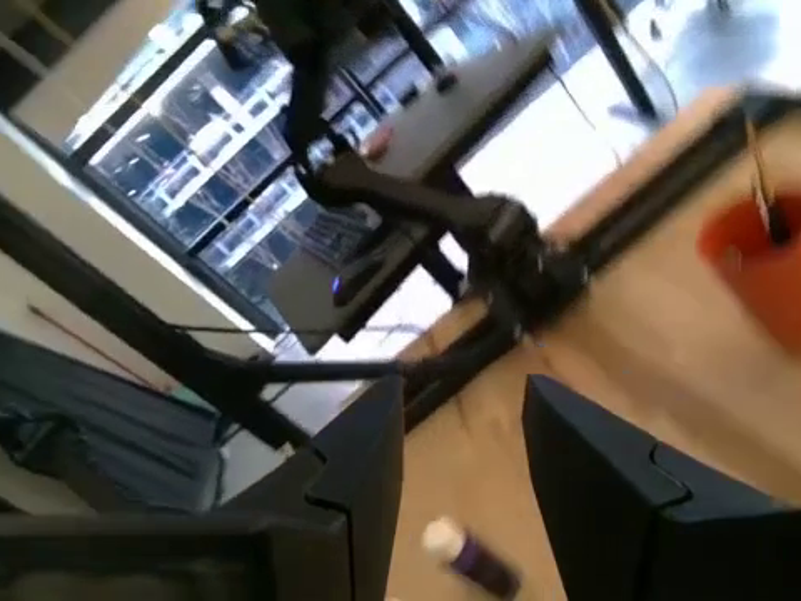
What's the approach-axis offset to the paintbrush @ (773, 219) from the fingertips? 31.3 centimeters ahead.
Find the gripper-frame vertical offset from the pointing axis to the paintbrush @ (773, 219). You'd move 3.2 centimeters down.
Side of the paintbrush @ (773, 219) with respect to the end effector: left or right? Right, that's it.
